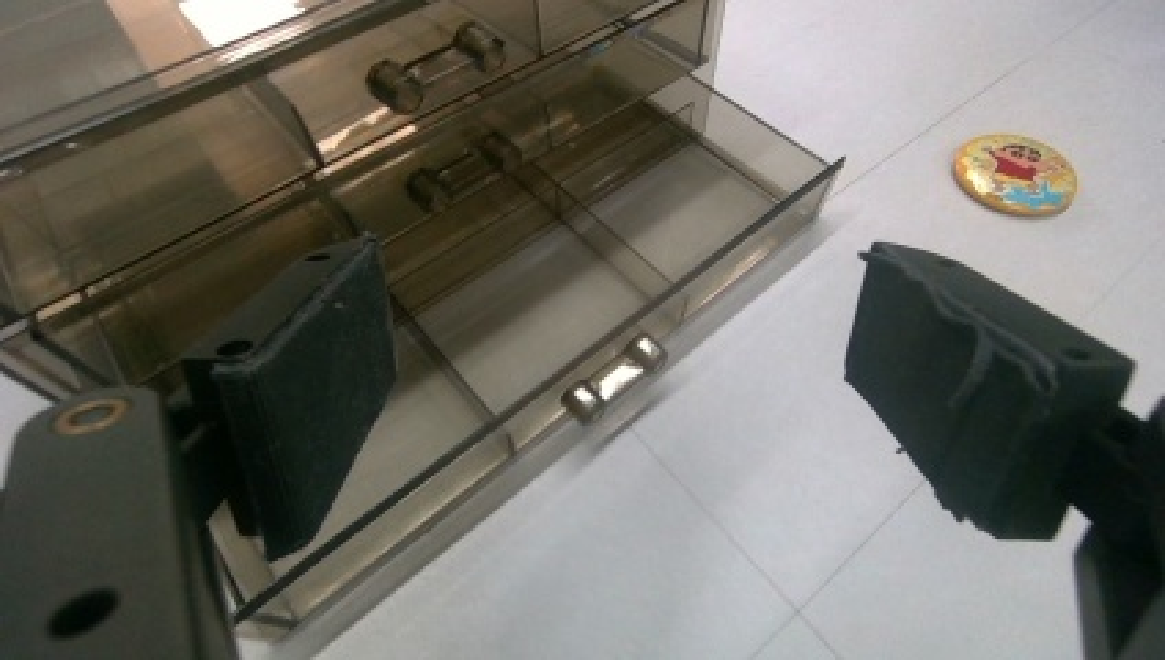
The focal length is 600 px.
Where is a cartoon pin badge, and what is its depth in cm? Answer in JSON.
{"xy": [1012, 171], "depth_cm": 23.5}
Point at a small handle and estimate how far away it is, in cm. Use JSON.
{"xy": [597, 391], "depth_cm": 17.2}
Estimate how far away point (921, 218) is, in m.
0.230
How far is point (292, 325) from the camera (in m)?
0.072
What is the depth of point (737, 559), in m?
0.162
